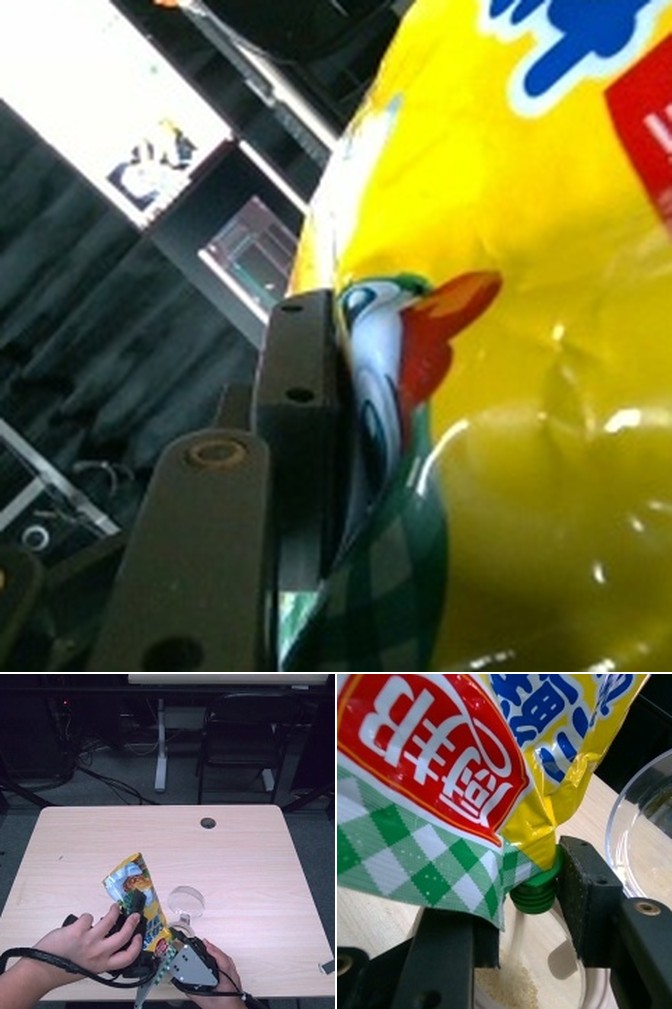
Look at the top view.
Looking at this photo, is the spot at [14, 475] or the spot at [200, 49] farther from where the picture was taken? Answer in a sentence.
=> From the camera's viewpoint, the farther of the spot at [14, 475] and the spot at [200, 49] is the spot at [14, 475].
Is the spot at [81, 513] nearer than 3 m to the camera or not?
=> yep
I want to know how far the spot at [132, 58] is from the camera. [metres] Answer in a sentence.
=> The spot at [132, 58] lies at roughly 1.87 m from the camera.
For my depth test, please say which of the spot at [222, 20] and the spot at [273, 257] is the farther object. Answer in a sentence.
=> Seen from the camera, of the spot at [222, 20] and the spot at [273, 257] the further one is the spot at [273, 257].
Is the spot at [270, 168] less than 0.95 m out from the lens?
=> nope
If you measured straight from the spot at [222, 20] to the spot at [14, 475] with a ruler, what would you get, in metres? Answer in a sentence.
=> In the real scene, the spot at [222, 20] and the spot at [14, 475] are separated by 1.92 m, point to point.
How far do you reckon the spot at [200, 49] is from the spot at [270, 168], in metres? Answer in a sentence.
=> The straight-line distance between the spot at [200, 49] and the spot at [270, 168] is 0.43 m.
